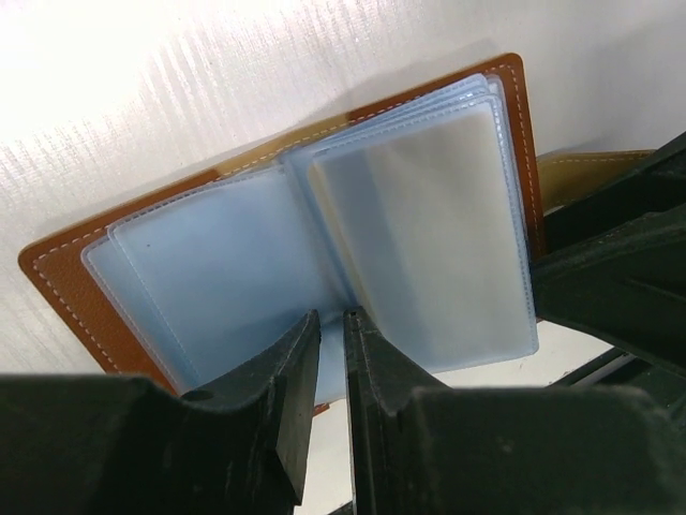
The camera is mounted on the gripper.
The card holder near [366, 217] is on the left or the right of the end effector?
Should be right.
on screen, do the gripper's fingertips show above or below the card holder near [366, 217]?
In the photo, the gripper's fingertips are below the card holder near [366, 217].
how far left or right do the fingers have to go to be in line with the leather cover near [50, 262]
7.8 centimetres left.
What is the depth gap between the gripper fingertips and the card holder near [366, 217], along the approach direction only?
I'd say 1.2 centimetres.
